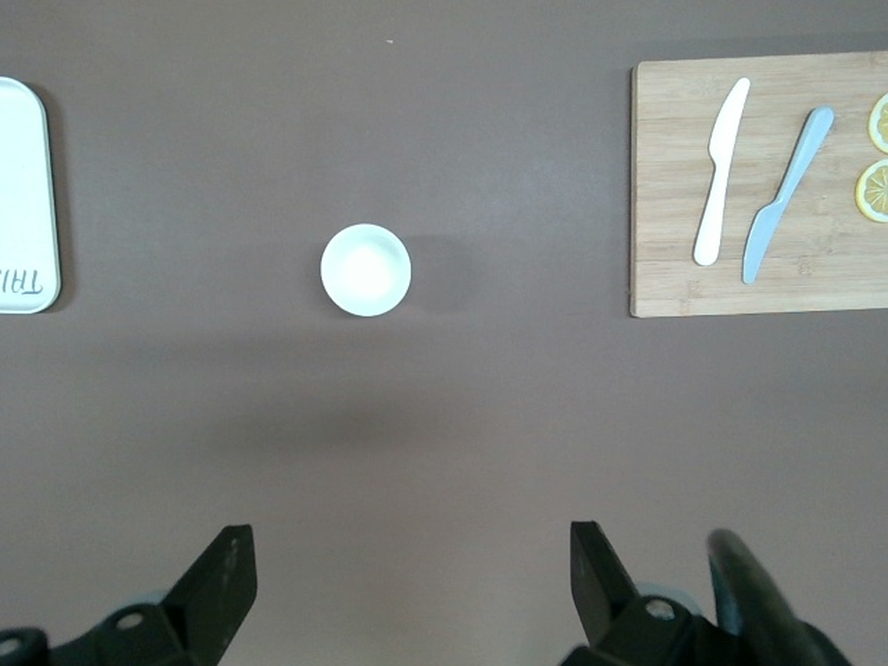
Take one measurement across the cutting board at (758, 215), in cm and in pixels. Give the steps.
True span ~ 23.6 cm
Edges: (758, 57), (758, 311)
Apparent span = 311 - 57 = 254 px
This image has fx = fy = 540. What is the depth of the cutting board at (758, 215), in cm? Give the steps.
Depth = focal length * true span / apparent span = 540 * 23.6 / 254 = 50.2 cm
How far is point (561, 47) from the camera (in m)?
0.50
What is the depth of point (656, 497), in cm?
56.5
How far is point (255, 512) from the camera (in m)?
0.57
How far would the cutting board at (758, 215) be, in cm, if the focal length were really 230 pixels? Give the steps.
Depth = focal length * true span / apparent span = 230 * 23.6 / 254 = 21.4 cm
